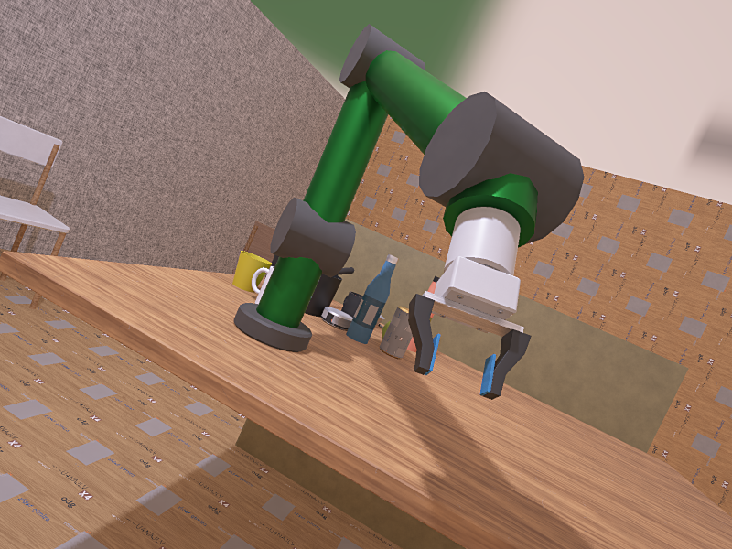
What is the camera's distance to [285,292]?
2.521 feet

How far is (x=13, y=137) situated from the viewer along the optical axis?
226.1cm

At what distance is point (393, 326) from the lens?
1.100m

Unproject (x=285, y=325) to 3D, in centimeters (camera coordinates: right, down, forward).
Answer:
(-14.2, 9.0, 77.9)

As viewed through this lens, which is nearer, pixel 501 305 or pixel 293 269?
pixel 501 305

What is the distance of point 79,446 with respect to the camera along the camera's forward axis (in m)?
1.468

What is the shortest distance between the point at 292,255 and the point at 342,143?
0.215 m

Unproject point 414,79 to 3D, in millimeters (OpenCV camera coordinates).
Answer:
(67, -269, 605)

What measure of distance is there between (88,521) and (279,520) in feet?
1.965

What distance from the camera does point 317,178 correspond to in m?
0.776

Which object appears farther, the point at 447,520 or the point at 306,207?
the point at 306,207

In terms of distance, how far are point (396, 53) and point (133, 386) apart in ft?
6.138

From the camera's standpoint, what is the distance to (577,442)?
107.9cm

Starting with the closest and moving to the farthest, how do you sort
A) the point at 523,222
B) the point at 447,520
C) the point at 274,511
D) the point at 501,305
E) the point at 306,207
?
1. the point at 501,305
2. the point at 523,222
3. the point at 447,520
4. the point at 306,207
5. the point at 274,511

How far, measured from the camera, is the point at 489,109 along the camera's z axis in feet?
1.281

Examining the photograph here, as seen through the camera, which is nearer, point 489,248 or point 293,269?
point 489,248

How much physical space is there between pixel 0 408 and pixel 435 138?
1.754m

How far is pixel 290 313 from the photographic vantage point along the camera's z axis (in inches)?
30.59

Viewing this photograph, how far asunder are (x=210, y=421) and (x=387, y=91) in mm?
1778

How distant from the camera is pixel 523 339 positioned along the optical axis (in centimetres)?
35.3

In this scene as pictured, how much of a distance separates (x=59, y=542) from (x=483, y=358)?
1381 mm

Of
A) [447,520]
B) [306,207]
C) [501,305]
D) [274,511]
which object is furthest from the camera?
[274,511]

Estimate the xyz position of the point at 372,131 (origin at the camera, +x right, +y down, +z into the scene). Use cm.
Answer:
(1.2, -25.4, 78.2)
